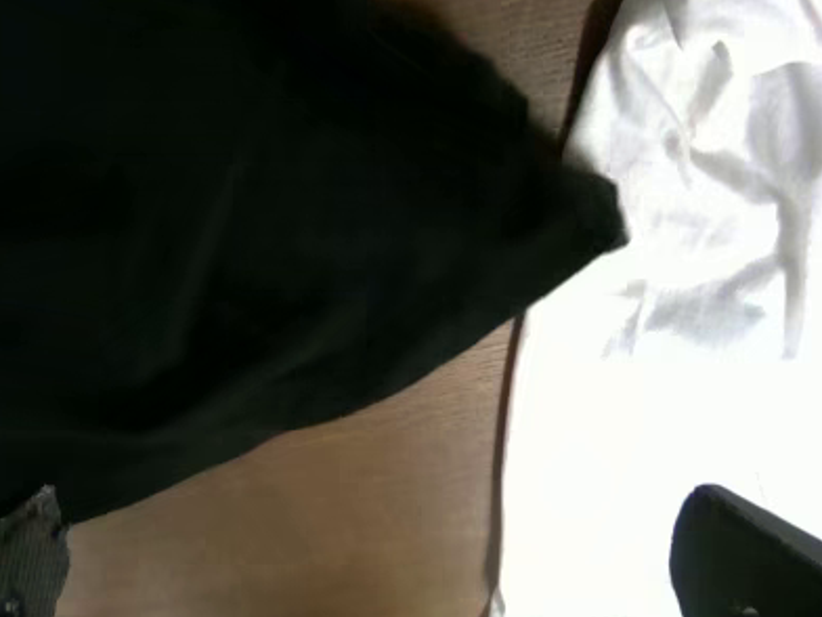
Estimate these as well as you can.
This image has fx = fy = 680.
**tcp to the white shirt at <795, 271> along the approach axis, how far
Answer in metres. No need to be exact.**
Around 0.17 metres forward.

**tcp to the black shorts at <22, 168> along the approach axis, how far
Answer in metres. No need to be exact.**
Around 0.14 metres forward.

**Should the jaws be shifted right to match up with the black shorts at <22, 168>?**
nope

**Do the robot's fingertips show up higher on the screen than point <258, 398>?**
Nope.

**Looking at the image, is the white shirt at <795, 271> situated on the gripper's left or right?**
Right, no doubt.

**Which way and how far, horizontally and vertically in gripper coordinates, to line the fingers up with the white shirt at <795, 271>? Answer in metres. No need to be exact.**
Go 0.17 metres right and 0.04 metres down.

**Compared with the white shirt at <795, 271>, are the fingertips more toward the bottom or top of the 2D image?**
The fingertips are nearer the bottom of the 2D image than the white shirt at <795, 271>.

